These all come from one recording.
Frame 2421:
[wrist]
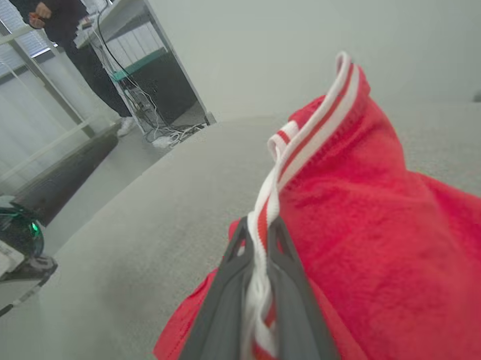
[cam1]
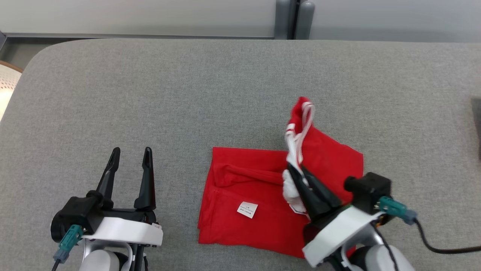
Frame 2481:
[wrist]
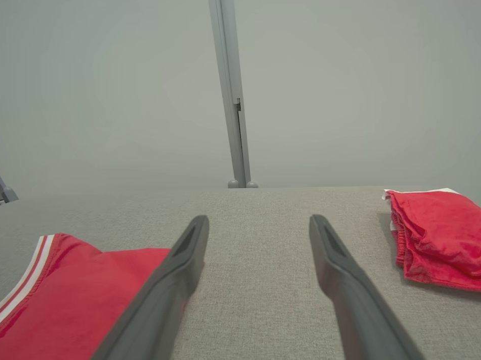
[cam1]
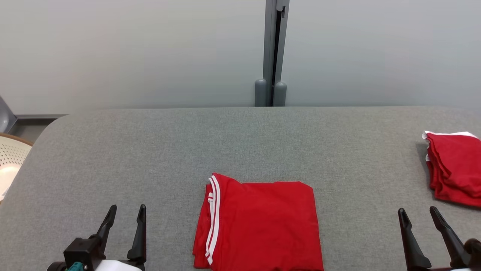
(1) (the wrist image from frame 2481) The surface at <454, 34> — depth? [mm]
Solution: 561
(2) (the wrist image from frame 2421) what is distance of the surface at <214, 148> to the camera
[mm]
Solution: 508
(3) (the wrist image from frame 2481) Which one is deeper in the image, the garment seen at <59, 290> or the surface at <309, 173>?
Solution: surface at <309, 173>
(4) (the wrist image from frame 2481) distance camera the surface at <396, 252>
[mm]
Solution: 282
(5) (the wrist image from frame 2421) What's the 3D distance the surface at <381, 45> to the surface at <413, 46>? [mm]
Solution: 66
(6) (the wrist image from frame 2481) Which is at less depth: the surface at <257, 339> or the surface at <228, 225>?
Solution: surface at <257, 339>
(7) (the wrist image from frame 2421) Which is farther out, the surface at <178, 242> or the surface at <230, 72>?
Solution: surface at <230, 72>
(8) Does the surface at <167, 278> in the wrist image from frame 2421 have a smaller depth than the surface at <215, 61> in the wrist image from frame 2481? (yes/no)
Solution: Yes
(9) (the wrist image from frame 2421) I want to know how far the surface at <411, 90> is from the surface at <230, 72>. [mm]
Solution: 568
